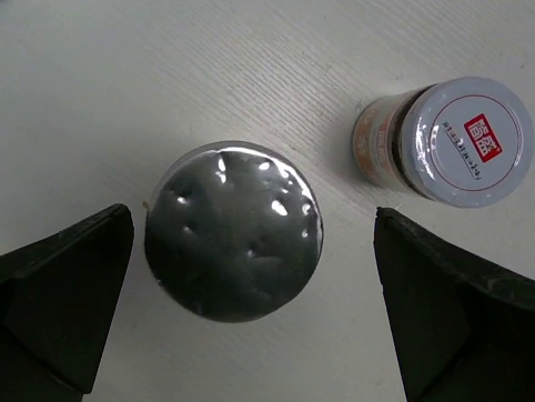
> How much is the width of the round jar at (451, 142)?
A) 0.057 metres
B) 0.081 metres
A
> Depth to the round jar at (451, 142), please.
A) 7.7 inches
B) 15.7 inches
A
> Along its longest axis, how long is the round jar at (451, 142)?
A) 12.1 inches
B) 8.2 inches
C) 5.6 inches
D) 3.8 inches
D
